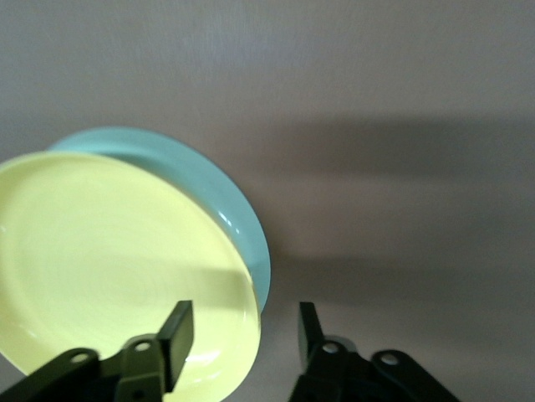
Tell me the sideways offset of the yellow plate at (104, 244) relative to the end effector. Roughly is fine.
I'd say 9 cm to the left.

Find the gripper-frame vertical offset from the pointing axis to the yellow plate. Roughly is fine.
The yellow plate is 3 cm up.

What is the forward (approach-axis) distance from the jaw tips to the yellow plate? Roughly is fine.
Approx. 4 cm.

